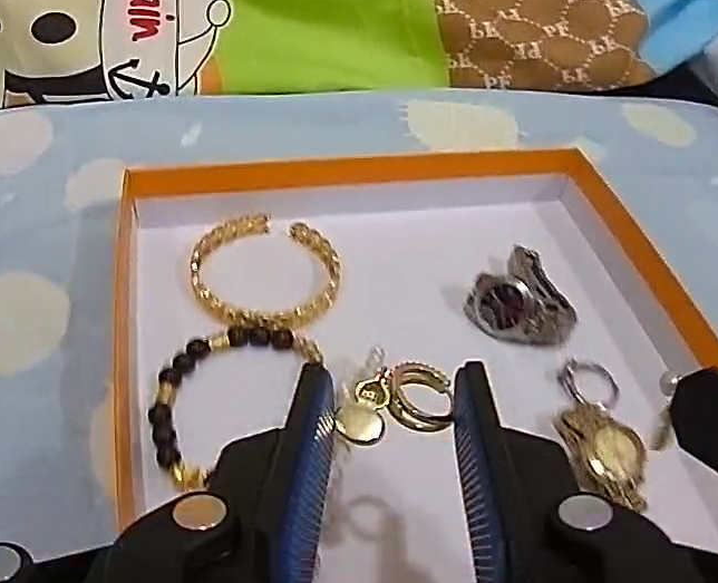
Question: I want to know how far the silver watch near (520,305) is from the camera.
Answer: The estimated depth of the silver watch near (520,305) from the camera is 258 millimeters.

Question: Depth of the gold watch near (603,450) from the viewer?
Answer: Seen from the camera, the gold watch near (603,450) lies at a depth of 216 millimeters.

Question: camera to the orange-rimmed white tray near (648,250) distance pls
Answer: The distance from the camera to the orange-rimmed white tray near (648,250) is 267 millimeters.

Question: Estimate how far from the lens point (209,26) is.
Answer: The picture puts point (209,26) at a depth of 400 millimeters.

